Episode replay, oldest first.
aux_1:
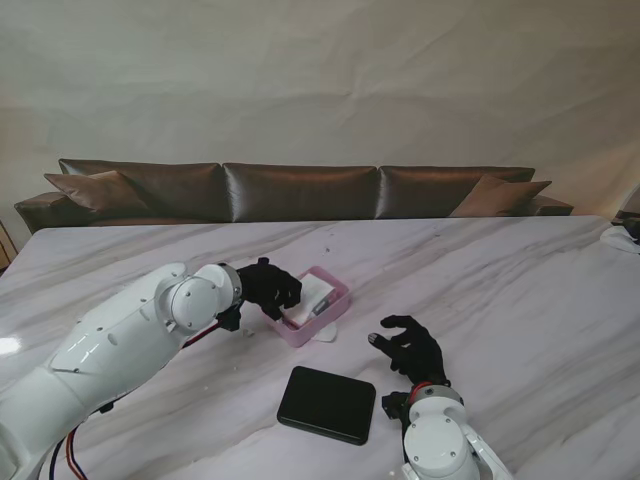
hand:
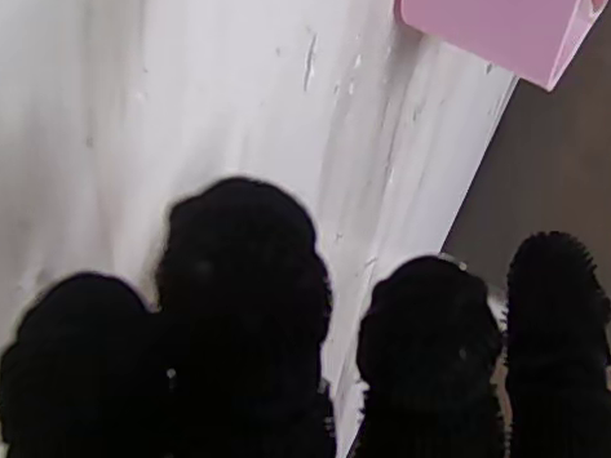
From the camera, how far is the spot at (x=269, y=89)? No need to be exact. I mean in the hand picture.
Around 0.20 meters.
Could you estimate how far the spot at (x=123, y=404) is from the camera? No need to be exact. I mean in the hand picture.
Around 0.08 meters.
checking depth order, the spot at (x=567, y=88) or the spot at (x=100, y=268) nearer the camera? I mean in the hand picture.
The spot at (x=100, y=268).
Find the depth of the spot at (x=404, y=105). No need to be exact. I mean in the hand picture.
Around 0.31 meters.
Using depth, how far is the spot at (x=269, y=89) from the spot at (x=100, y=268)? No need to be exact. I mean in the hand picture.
Around 0.07 meters.
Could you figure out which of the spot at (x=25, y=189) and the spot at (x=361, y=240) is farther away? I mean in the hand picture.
The spot at (x=361, y=240).
